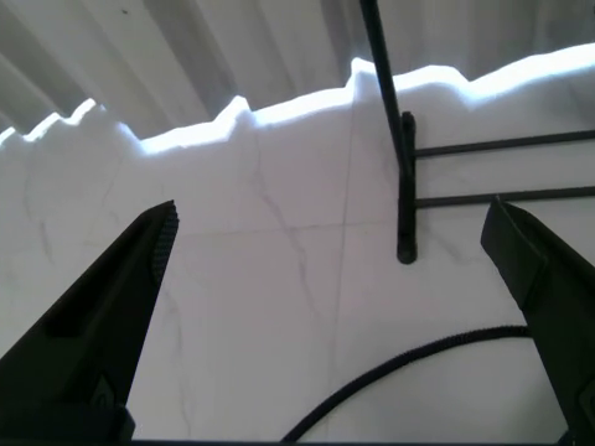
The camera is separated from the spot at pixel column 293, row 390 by 30.0 inches.
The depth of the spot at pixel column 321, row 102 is 44.3 inches.
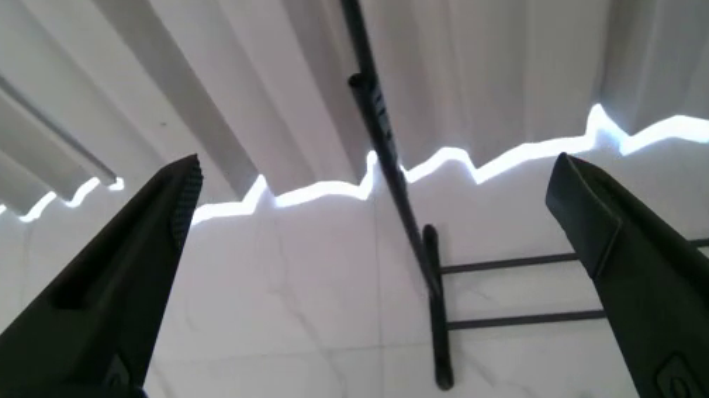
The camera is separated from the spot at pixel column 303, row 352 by 44.6 inches.
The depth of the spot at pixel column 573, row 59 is 40.7 inches.
